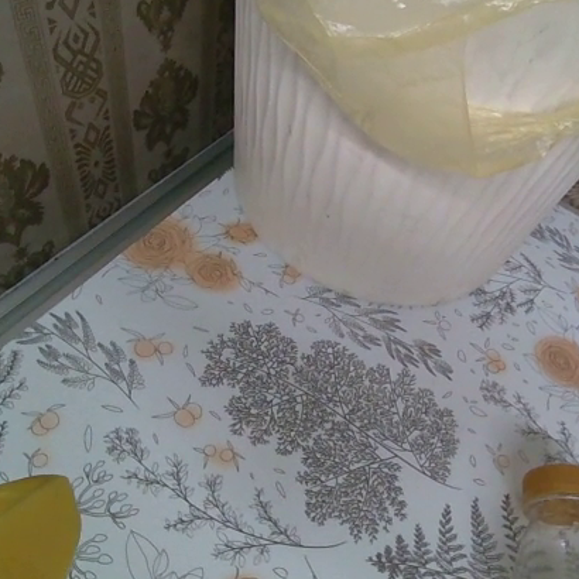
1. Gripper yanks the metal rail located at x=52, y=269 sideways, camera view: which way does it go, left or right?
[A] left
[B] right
[B]
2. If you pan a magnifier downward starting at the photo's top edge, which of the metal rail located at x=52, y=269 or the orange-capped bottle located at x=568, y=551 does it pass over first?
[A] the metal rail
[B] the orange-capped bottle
[A]
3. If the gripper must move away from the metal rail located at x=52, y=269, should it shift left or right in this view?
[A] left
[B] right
[B]
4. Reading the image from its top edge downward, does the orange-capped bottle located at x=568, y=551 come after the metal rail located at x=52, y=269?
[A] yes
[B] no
[A]
